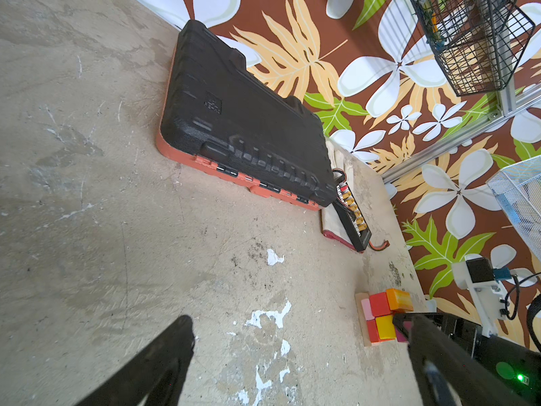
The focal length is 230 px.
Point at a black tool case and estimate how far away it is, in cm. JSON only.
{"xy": [227, 120], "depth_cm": 26.1}
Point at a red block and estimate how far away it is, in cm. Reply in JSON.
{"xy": [378, 299], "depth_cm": 36.4}
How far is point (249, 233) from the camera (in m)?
0.29
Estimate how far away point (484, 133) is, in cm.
70.5
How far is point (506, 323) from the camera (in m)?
0.57
